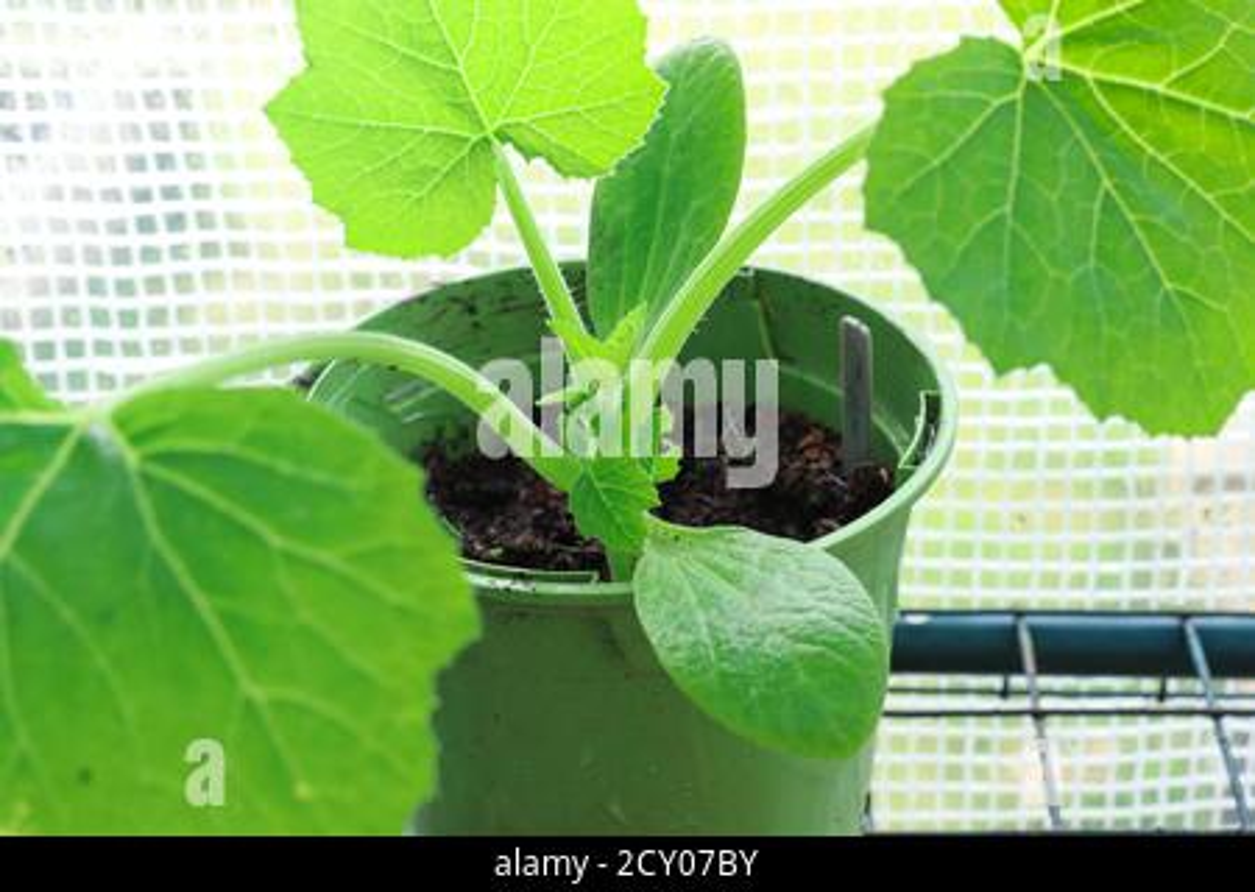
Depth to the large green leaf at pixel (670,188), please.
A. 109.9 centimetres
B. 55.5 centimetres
B
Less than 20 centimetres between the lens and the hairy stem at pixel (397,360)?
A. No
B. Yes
A
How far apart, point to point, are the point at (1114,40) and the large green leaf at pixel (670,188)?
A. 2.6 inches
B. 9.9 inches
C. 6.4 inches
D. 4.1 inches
D
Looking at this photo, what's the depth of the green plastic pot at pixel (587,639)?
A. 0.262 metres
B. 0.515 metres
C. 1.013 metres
B
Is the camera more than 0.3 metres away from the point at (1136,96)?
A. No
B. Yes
B
